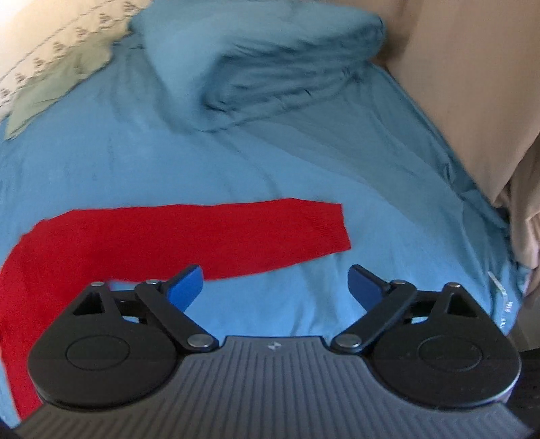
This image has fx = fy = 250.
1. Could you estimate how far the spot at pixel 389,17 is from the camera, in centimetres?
Estimated at 47.0 centimetres.
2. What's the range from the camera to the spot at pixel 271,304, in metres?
The camera is 0.322 metres from the spot at pixel 271,304.
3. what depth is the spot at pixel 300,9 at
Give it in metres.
It's roughly 0.461 metres from the lens.
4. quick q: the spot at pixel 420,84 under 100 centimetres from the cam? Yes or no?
yes
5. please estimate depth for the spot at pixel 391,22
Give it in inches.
That's 18.7 inches.
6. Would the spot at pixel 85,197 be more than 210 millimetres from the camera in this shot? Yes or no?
yes
